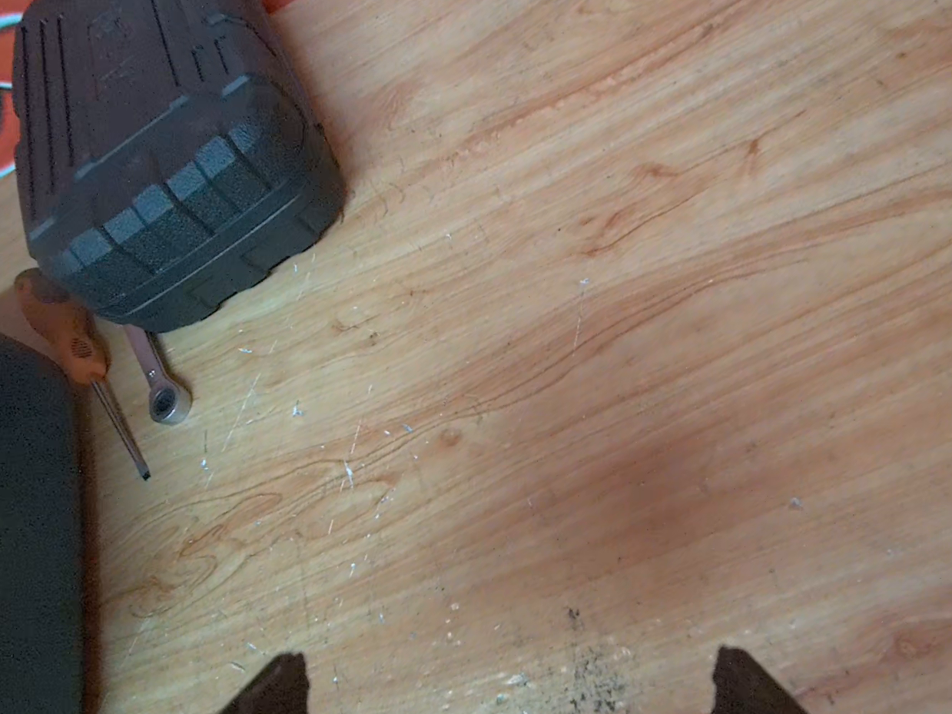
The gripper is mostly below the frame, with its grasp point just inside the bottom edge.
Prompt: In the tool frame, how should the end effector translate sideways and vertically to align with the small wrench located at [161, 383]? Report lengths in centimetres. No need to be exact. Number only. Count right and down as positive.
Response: -18, 3

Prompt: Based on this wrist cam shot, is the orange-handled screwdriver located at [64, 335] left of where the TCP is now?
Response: yes

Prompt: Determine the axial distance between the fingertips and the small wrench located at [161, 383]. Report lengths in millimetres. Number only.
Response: 171

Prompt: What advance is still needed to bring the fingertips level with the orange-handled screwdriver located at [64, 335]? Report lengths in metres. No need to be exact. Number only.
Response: 0.20

